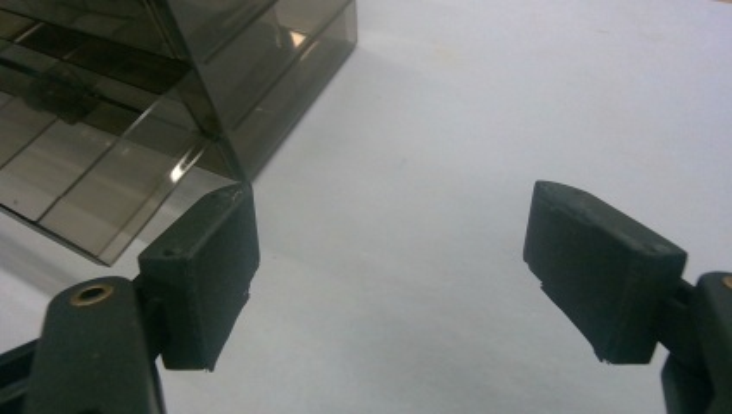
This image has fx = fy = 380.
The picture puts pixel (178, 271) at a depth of sixty-six millimetres.
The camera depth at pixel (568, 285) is eighty-five millimetres.
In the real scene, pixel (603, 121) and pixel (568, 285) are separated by one hundred sixty-nine millimetres, point to point.
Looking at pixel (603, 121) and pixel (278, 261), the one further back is pixel (603, 121).
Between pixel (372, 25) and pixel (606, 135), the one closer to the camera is pixel (606, 135).
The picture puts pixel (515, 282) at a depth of one hundred sixty millimetres.
